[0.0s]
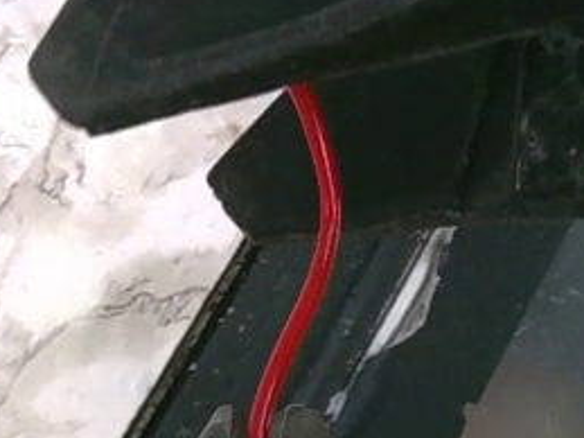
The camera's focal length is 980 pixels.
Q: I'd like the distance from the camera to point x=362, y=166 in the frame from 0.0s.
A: 14.0 centimetres
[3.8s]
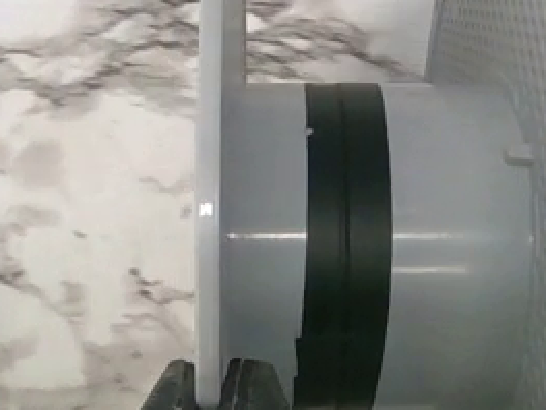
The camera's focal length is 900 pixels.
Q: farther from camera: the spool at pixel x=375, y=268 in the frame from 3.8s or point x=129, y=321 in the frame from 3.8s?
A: point x=129, y=321 in the frame from 3.8s
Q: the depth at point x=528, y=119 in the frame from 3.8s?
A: 17.1 centimetres
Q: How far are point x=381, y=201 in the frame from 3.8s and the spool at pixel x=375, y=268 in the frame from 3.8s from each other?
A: 1.3 centimetres
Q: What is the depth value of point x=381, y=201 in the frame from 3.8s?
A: 17.0 centimetres
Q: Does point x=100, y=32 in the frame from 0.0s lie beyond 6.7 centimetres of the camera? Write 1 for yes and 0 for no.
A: 1
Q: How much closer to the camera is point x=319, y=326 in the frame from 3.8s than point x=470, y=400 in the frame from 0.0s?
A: 24.6 centimetres
